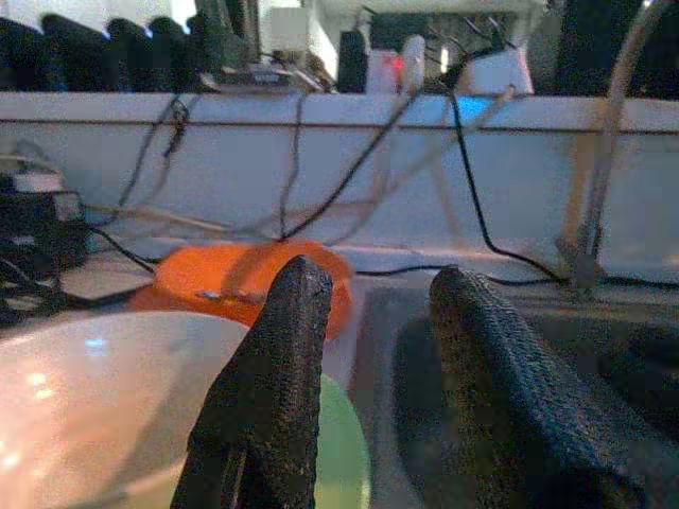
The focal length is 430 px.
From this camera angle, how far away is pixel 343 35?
582mm

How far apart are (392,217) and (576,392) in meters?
0.53

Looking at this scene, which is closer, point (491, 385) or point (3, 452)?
point (491, 385)

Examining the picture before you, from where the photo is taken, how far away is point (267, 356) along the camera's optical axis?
6.8 centimetres

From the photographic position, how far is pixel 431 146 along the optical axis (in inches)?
21.48

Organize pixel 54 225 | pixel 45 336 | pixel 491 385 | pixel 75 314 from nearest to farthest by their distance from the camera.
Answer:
pixel 491 385 → pixel 45 336 → pixel 75 314 → pixel 54 225

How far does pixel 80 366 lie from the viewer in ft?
0.81

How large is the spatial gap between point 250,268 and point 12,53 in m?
0.53

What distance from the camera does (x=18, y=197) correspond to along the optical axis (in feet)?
1.76

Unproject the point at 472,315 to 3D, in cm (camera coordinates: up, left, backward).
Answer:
(-1.1, -2.4, -7.8)

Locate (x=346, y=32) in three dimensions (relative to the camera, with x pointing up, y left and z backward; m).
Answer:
(0.307, -0.006, -0.581)

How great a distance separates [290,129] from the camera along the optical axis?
0.56 meters

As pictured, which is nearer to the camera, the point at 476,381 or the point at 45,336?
the point at 476,381

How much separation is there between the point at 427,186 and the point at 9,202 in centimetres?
53.2

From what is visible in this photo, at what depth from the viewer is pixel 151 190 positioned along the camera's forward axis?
61.3cm

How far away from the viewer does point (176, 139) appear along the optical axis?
20.81 inches

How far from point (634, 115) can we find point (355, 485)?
1.690 ft
